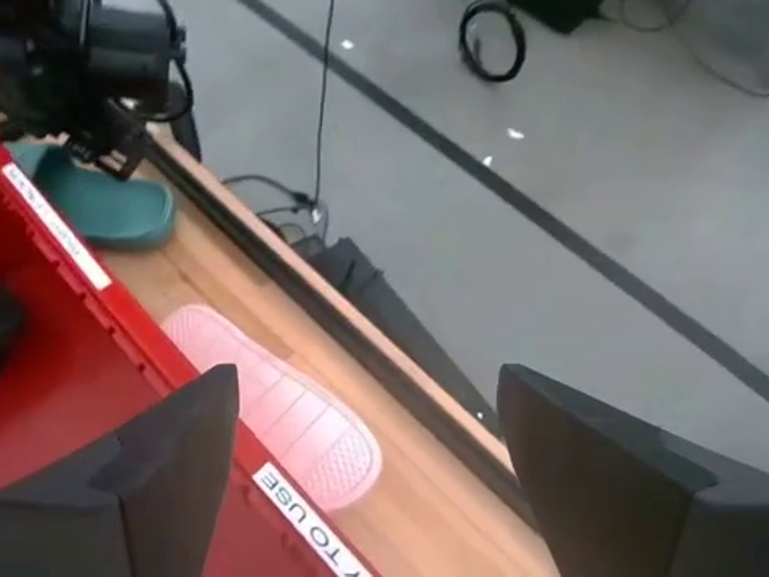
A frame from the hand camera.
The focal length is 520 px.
Q: lateral offset of the pink slide at pixel <276, 407> from the end effector's fingertips. (in mm) Tell me briefly. -> Roughly 53 mm left for the pink slide at pixel <276, 407>.
How far forward is the pink slide at pixel <276, 407>, measured from the fingertips along where the gripper points, in mm? Tell me briefly. -> The pink slide at pixel <276, 407> is 278 mm ahead.
The pink slide at pixel <276, 407> relative to the end effector axis, up/down, as seen from the wrist camera, in mm? Tell me briefly. -> I'd say 189 mm down.
